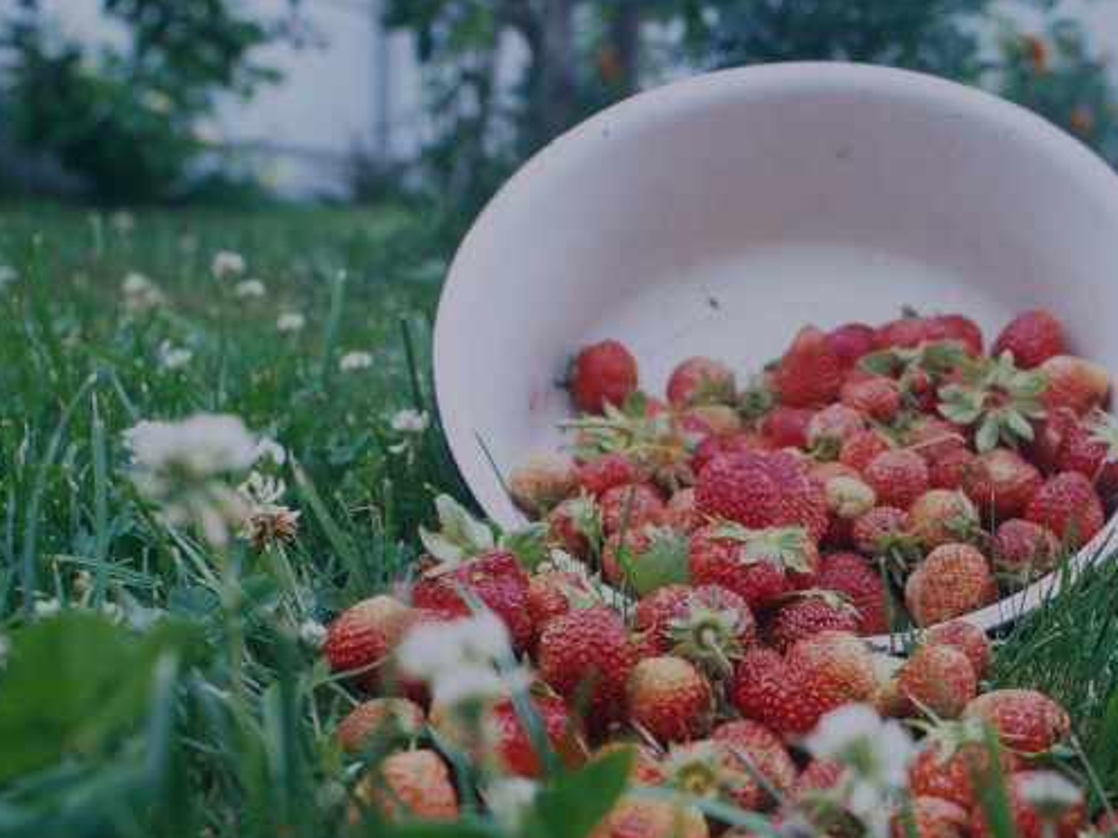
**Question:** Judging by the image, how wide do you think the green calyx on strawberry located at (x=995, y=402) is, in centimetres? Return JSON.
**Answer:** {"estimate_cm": 3.6}

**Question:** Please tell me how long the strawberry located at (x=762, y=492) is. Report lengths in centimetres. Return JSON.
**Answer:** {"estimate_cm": 3.9}

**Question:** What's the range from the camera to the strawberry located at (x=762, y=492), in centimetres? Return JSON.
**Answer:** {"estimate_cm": 56.9}

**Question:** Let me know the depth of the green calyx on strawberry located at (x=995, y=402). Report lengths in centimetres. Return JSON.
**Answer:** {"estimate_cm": 64.8}

